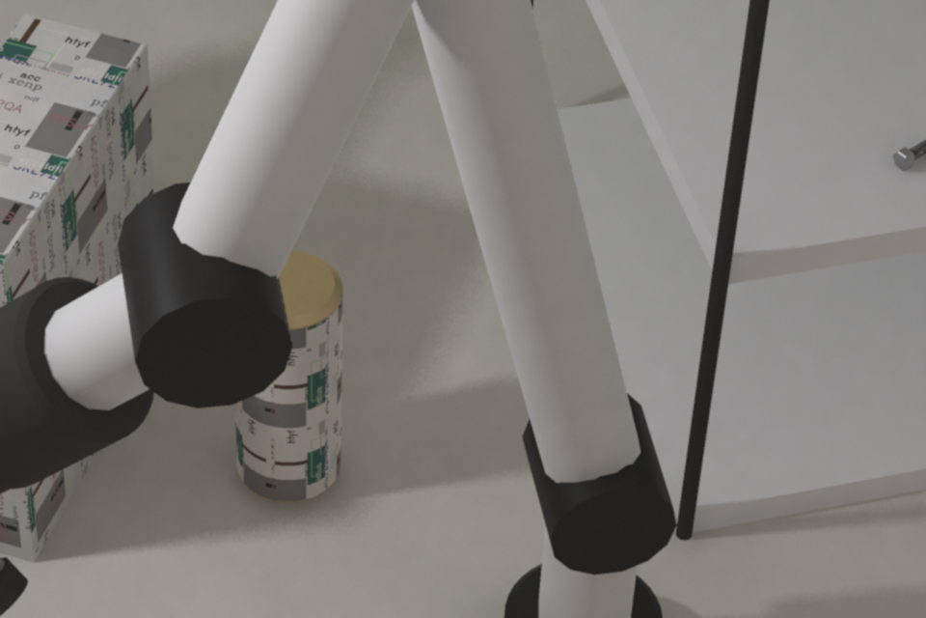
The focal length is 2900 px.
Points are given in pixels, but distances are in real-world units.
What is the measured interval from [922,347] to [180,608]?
42.1 centimetres

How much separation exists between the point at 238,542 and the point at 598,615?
20.3 cm

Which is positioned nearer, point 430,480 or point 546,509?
point 546,509

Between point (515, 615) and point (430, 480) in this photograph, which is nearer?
point (515, 615)

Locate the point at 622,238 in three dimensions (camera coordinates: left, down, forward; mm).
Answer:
(-88, -38, 1592)

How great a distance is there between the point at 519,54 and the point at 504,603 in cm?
40.8

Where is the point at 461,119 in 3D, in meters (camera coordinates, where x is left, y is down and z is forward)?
(0.001, -0.073, 1.123)

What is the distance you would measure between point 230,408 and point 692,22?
313 mm

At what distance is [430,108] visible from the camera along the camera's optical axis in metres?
1.69

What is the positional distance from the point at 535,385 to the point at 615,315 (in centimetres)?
31.6

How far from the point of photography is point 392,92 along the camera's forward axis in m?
1.70

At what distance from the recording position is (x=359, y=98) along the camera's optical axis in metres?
1.06

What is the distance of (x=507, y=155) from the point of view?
113.1 centimetres

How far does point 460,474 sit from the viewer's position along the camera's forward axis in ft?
4.88

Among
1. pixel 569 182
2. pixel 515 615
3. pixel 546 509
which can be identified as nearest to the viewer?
pixel 569 182

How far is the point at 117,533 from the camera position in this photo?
1452mm

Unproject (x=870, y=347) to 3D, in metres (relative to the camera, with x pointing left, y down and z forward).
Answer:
(-0.217, 0.020, 1.541)

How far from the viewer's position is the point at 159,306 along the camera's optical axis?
41.29 inches

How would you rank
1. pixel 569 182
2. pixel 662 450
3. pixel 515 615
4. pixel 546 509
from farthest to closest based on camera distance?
pixel 662 450 > pixel 515 615 > pixel 546 509 > pixel 569 182

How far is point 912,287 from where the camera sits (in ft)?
5.17

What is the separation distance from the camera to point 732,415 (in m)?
1.50

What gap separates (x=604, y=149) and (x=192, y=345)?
0.62 metres
